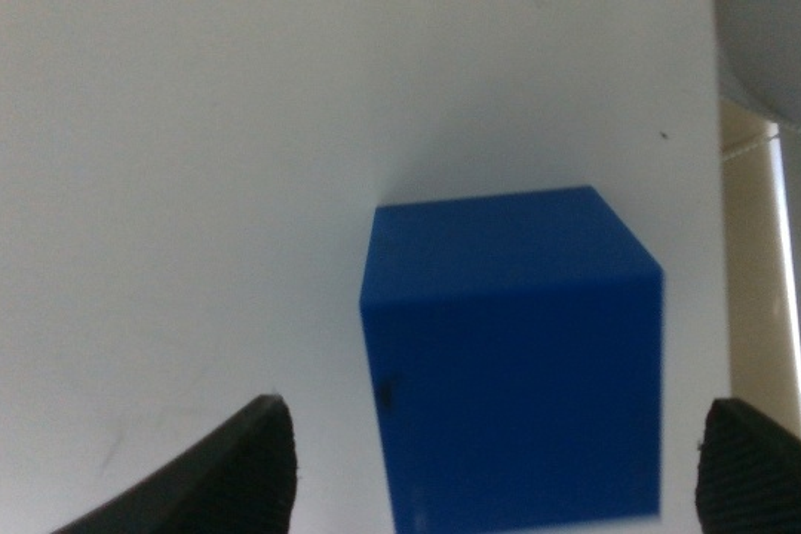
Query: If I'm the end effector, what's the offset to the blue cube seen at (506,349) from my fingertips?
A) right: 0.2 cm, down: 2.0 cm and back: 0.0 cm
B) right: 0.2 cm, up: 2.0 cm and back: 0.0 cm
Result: B
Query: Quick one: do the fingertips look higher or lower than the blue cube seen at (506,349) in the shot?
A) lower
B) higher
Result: A
